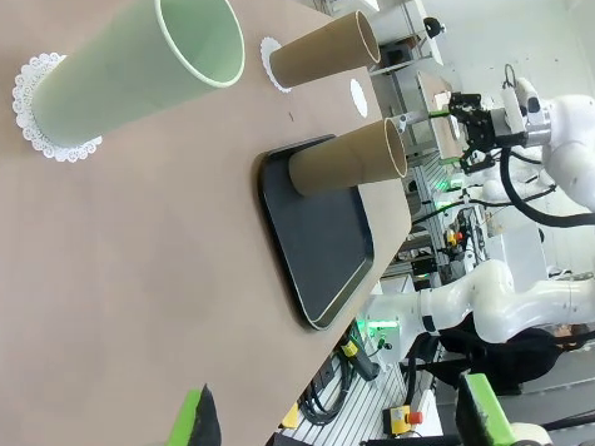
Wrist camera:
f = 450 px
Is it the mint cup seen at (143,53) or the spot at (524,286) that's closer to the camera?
The mint cup seen at (143,53) is closer to the camera.
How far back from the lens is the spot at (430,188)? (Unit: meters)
Roughly 2.643 meters from the viewpoint.
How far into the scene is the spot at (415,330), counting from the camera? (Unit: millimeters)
I'd say 1132 millimeters.
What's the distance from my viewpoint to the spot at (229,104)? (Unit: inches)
Its depth is about 22.1 inches.
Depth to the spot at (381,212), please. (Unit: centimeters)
Roughly 101.6 centimeters.
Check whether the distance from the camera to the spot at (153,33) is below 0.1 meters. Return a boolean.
False
